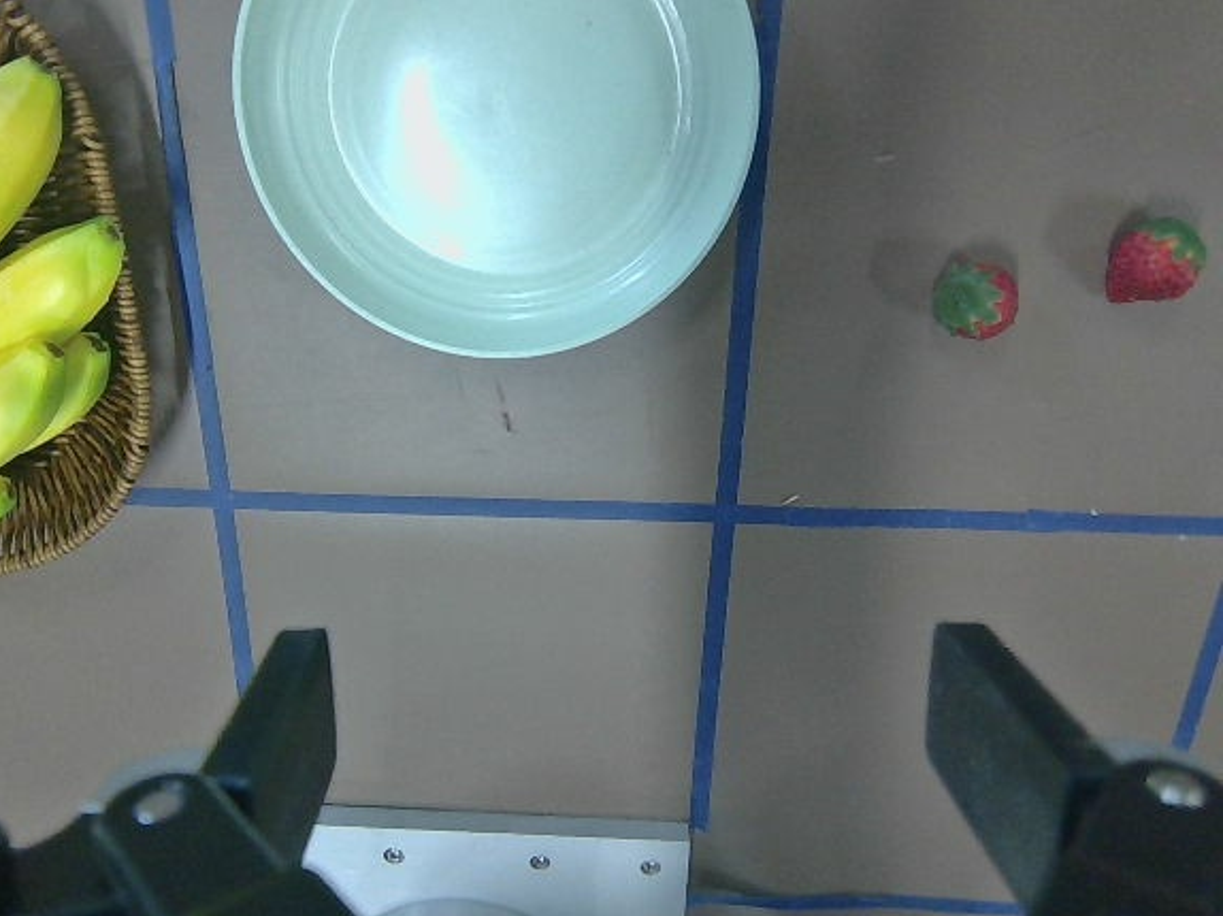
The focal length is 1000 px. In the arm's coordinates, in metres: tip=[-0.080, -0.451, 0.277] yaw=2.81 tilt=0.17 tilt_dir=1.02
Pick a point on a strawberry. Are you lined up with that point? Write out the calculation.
Strawberry: pixel (1160, 256)
Where the gripper would land: (624, 261)
Error right in the image ≈ 0.205 m
Error up in the image ≈ 0.004 m
Image right, in the arm's axes = (cos(yaw), sin(yaw)) = (cos(2.81), sin(2.81)) = (-0.946, 0.326)
Image up, in the arm's axes = (-sin(yaw), cos(yaw)) = (-0.326, -0.946)
Move = error right · image right + error up · image up = 0.205 · (-0.946, 0.326) + 0.004 · (-0.326, -0.946) = (-0.195, 0.063) m
Target = tip + move = (-0.080, -0.451) + (-0.195, 0.063) = (-0.275, -0.388) m
Distance to move = √((-0.195)² + 0.063²) = 0.205 m
Lined up (within 0.02 m)? 0.205 ≥ 0.02, so no
